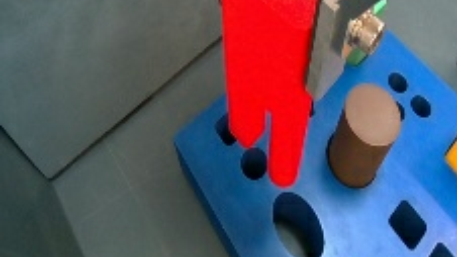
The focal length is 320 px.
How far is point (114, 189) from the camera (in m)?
0.30
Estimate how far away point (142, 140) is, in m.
0.33
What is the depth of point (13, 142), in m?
0.28
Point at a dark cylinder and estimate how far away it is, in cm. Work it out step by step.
Position in the image: (369, 124)
Opposite edges: (338, 127), (389, 146)
Apparent span = sqrt((389 - 338)^2 + (146 - 127)^2) = 54 px
Physical span: about 3.7 cm
Distance = focal length * physical span / apparent span = 320 * 3.7 / 54 = 21.9 cm
